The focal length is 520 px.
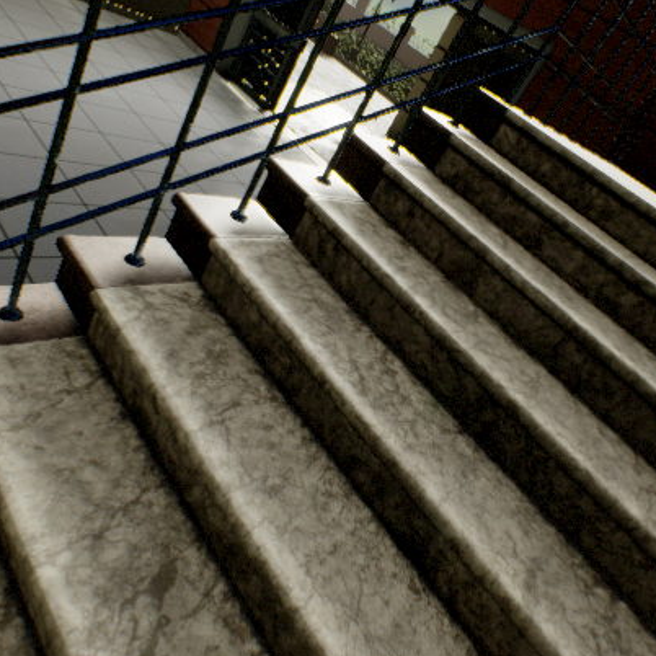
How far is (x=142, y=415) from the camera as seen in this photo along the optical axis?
139 cm

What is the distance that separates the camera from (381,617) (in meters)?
1.10

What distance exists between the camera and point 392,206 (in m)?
1.84

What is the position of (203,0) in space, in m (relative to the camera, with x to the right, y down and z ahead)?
(-1.68, -4.47, 6.97)

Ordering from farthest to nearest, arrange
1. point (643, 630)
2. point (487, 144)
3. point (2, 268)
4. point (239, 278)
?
1. point (2, 268)
2. point (487, 144)
3. point (239, 278)
4. point (643, 630)

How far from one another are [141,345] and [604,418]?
1274mm

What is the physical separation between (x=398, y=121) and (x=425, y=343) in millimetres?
11509

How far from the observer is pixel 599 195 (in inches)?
73.9

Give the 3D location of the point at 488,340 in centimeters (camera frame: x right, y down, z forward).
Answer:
(47, 3, 149)

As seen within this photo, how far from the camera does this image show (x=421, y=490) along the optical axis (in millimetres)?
1171

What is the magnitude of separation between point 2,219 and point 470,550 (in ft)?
9.24

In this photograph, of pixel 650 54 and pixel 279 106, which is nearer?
pixel 650 54

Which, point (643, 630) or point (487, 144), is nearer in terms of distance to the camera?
point (643, 630)

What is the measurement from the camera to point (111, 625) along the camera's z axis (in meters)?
1.06

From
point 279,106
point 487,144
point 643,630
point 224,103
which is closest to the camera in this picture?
point 643,630

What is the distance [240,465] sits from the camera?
123 cm

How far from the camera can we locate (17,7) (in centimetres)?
524

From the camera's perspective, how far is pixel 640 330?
1.60 meters

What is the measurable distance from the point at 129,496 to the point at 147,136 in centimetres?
387

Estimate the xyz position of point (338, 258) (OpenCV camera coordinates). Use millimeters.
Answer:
(40, -227, 1662)

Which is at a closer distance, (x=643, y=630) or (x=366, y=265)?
(x=643, y=630)

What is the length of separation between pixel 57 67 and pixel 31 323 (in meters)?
4.13

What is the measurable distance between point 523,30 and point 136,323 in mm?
4362
